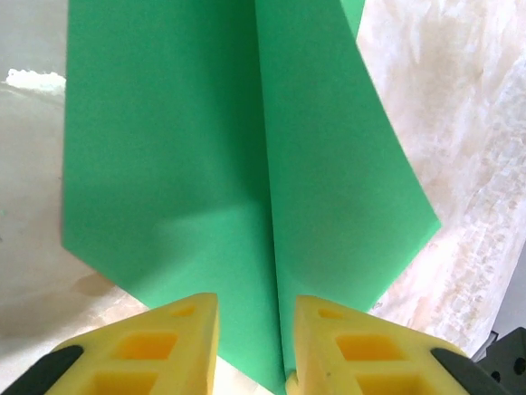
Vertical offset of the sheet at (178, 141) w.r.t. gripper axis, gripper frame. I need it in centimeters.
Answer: Up 4.0 cm.
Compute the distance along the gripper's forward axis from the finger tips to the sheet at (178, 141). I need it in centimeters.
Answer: 2.0 cm.
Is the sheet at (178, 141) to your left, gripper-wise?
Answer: Yes.
